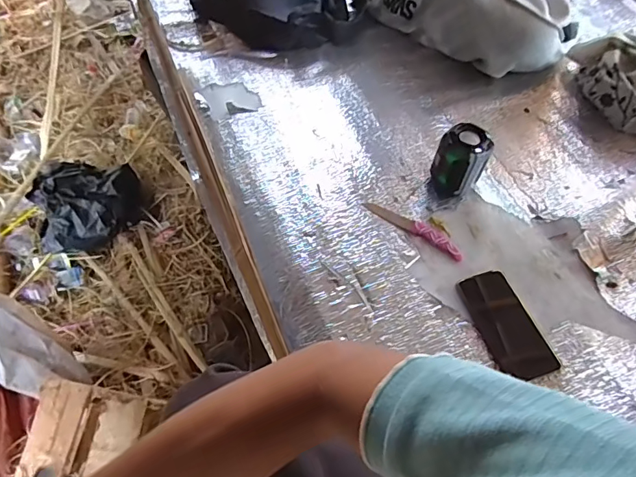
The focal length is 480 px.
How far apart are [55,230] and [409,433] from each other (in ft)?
4.594

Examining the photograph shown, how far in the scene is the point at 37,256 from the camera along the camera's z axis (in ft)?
4.497

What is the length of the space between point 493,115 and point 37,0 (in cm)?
200.1

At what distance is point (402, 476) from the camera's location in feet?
0.803

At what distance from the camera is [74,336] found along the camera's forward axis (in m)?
1.259

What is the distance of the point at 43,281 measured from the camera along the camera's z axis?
4.416 ft

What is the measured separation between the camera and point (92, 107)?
168.4 cm

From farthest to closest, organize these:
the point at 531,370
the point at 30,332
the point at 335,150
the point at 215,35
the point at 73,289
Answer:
the point at 73,289 → the point at 215,35 → the point at 30,332 → the point at 335,150 → the point at 531,370

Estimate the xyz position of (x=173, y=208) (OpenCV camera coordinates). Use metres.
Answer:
(-0.447, -0.092, 1.468)

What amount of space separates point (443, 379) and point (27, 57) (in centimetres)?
209.3

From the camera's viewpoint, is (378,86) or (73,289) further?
(73,289)

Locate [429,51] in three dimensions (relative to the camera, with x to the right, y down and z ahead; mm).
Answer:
(254, -425, 1085)

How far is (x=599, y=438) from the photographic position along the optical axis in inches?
7.04

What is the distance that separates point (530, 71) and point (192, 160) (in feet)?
2.304

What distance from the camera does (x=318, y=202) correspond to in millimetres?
813

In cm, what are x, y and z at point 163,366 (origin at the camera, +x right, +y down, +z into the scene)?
(-38.1, 31.5, 116.9)

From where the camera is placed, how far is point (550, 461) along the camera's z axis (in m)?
0.183

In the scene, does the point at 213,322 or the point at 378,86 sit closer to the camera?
the point at 378,86

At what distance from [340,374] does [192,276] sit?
1075mm

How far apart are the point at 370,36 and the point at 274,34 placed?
0.723ft

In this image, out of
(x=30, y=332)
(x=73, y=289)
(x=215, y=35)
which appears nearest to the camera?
(x=30, y=332)

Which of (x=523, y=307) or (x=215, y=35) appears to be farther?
(x=215, y=35)

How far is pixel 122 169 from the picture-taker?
1421 mm
